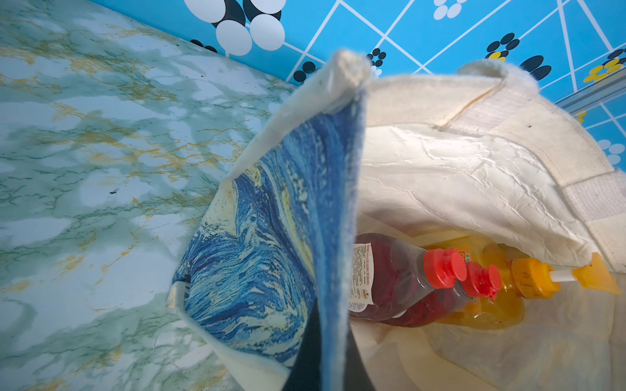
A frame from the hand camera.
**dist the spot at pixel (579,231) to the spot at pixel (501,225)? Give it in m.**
0.059 m

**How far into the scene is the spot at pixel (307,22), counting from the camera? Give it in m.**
0.357 m

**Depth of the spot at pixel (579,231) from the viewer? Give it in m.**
0.190 m

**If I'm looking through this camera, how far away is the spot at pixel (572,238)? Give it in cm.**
19.9 cm

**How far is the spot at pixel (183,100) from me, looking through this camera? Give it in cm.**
31.3 cm

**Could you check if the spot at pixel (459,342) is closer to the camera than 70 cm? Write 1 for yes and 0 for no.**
1

